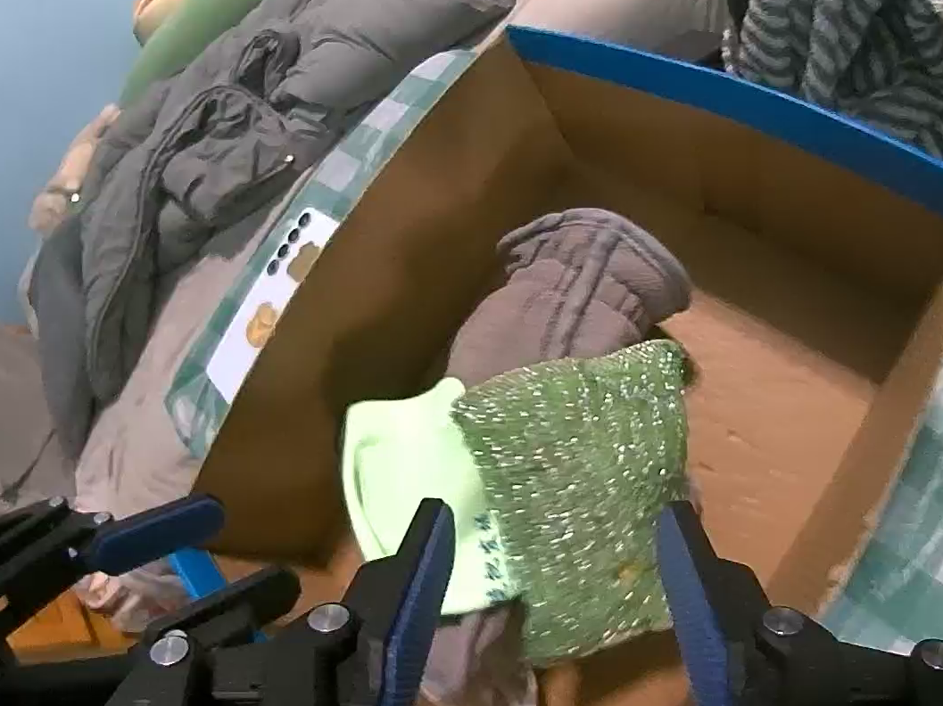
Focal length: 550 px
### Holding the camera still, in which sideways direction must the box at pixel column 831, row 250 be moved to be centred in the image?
left

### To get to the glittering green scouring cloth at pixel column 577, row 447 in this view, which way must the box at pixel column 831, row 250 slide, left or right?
left

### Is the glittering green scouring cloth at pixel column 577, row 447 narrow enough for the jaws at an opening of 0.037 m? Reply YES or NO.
NO

